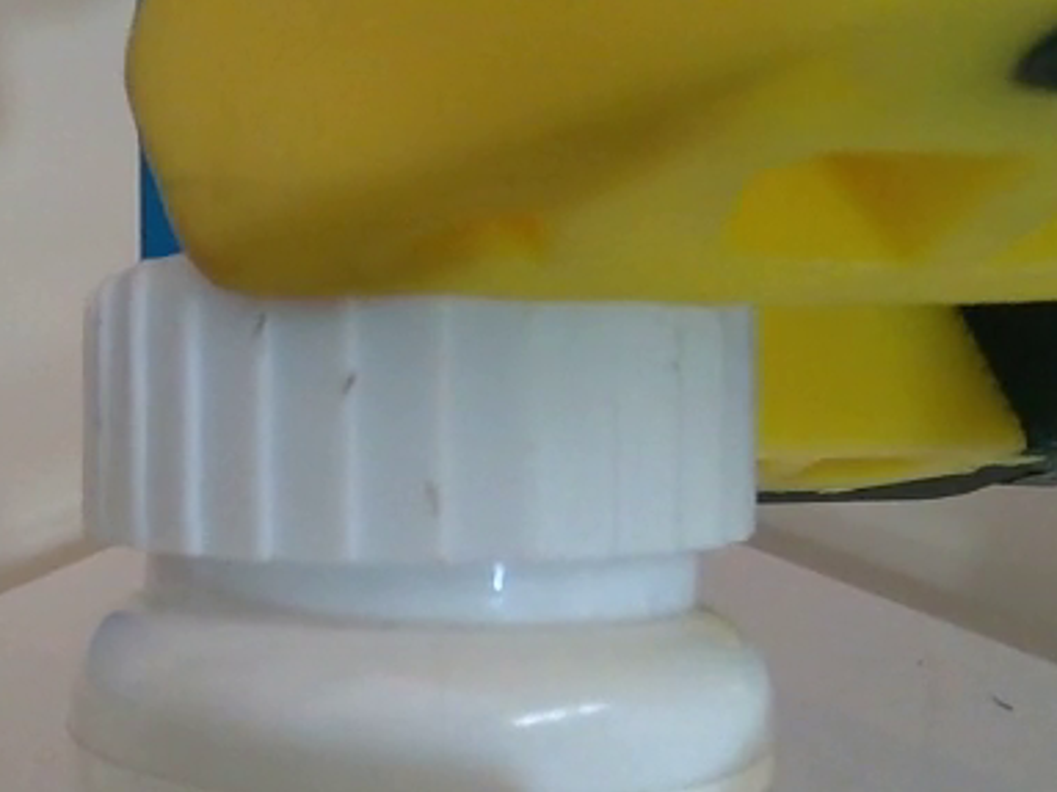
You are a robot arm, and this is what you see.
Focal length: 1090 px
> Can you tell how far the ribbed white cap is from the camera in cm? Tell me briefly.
Close to 5.6 cm.
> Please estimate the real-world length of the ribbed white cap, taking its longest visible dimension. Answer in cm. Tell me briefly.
I'd guess 3.9 cm.
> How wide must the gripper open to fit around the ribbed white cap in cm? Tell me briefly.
Probably around 1.3 cm.
